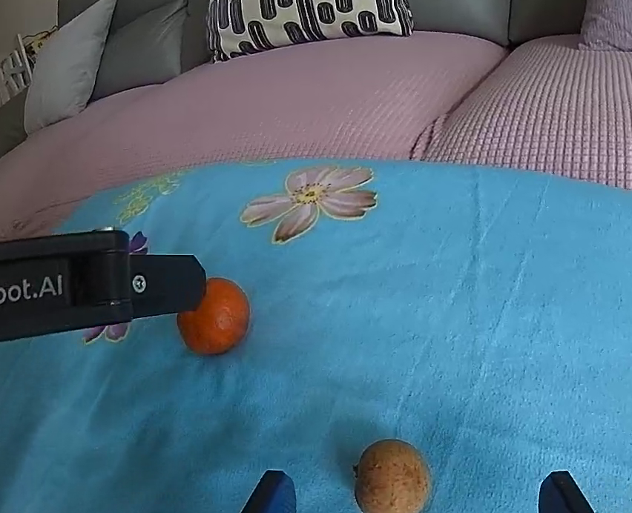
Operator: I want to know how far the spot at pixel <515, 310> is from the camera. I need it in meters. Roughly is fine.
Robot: That's 0.17 m.
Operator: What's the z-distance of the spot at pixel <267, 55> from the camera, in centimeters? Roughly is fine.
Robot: The spot at pixel <267, 55> sits about 70 cm away.
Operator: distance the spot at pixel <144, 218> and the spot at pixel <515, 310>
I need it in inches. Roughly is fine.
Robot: It comes to 11 in.
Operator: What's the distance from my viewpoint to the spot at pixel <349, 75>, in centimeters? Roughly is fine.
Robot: It's about 52 cm away.
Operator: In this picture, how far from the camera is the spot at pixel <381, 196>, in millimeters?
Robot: Close to 263 mm.
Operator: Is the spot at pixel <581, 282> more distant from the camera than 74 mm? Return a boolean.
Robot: true
